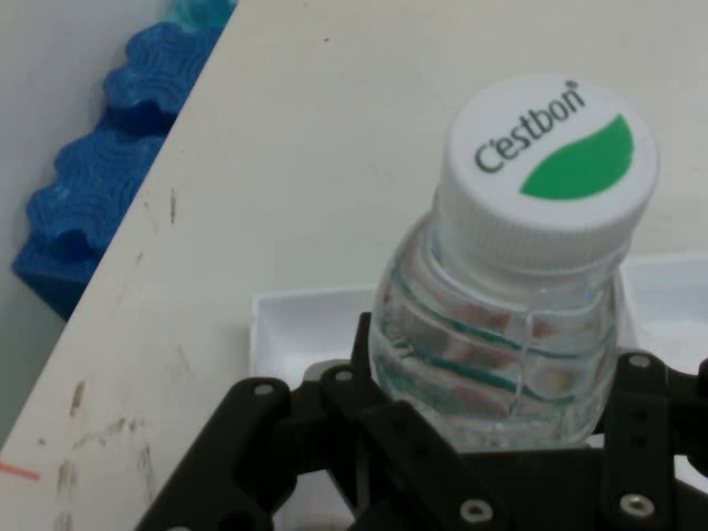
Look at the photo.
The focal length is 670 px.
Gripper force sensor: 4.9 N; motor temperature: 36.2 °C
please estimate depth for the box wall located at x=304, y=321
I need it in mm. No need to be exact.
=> around 379 mm
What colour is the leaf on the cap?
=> The leaf on the cap is green.
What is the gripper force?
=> 4.9 N
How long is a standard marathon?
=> About 42.2 kilometres
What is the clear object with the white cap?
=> A water bottle
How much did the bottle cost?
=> I can't tell the bottle's price from the photo.
